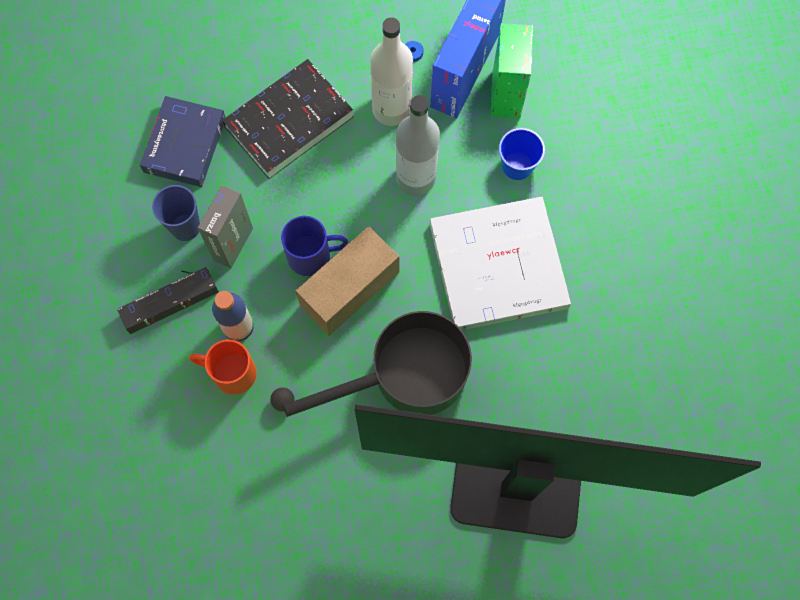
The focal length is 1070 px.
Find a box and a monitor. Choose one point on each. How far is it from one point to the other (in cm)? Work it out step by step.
Box: at (499, 263), depth ≈ 196.2 cm
Monitor: at (536, 467), depth ≈ 160.5 cm
Offset across the image ≈ 31.8 cm
Depth offset = 196.2 − 160.5 = 35.7 cm
Total distance = √(offset across the image² + depth offset²) = √(31.8² + 35.7²) = 47.8 cm
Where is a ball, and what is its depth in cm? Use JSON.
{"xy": [281, 398], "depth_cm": 187.5}
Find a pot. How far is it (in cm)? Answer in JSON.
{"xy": [409, 366], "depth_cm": 193.2}
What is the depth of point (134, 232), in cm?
200.9
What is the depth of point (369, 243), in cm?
190.7
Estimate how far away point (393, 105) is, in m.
1.995
